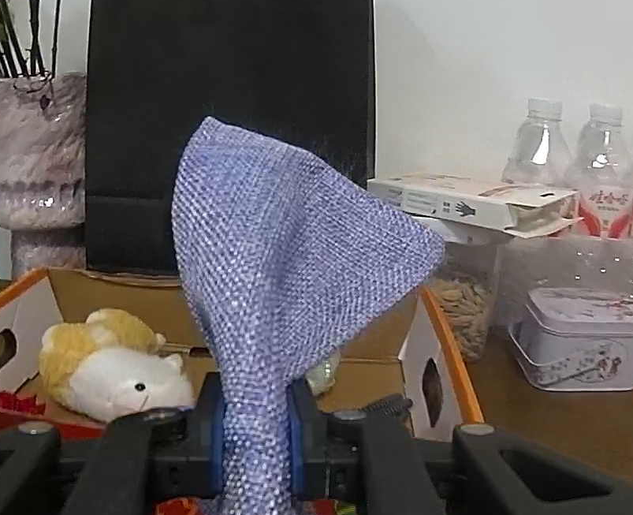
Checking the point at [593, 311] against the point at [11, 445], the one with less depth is the point at [11, 445].
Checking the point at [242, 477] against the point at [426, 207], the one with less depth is the point at [242, 477].
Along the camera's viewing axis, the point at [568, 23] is 49.5 centimetres out.
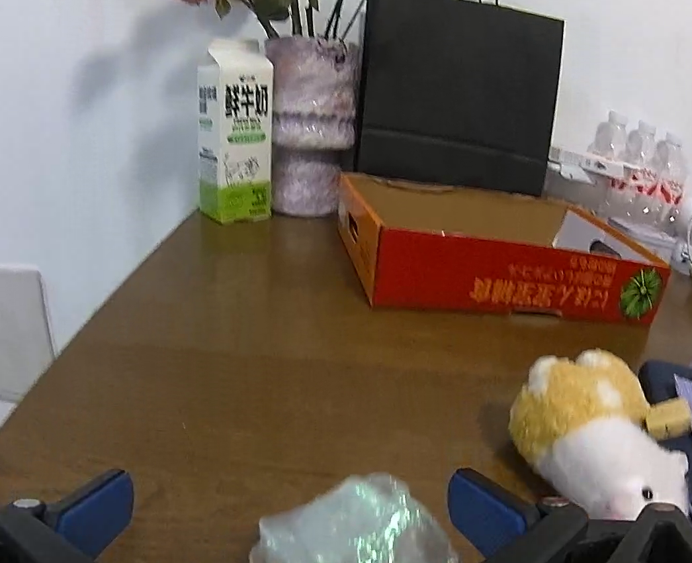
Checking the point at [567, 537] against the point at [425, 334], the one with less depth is the point at [567, 537].
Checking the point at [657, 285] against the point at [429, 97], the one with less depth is the point at [657, 285].
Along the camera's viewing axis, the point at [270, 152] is 61.4 centimetres out.
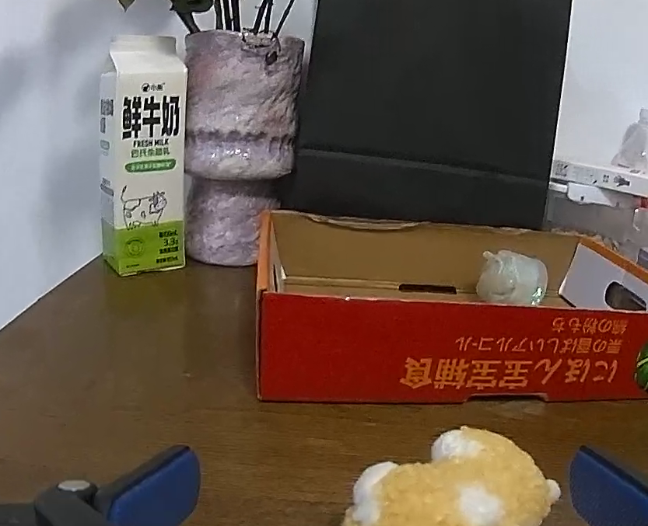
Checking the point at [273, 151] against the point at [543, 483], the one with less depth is the point at [543, 483].
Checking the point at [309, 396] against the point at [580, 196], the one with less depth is the point at [309, 396].
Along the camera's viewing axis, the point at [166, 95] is 53.5 centimetres out.
